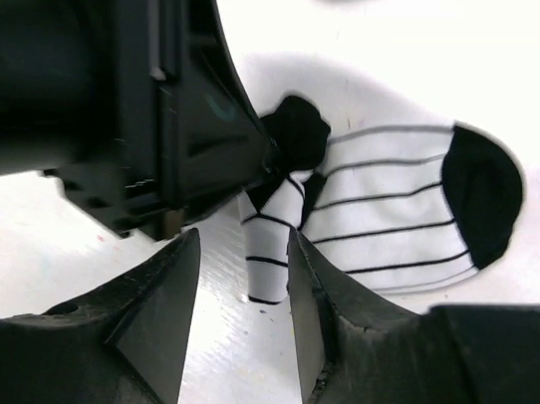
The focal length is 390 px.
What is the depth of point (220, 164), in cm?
15.6
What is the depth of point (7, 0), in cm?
8.5
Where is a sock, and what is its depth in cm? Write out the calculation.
Pixel: (410, 201)
Endpoints: (242, 214), (522, 192)
Apparent size = sqrt((522 - 242)^2 + (214 - 192)^2) = 281 px
True size ≈ 13.6 cm
Distance = focal length * true size / apparent size = 390 * 13.6 / 281 = 18.9 cm
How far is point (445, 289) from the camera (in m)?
0.185
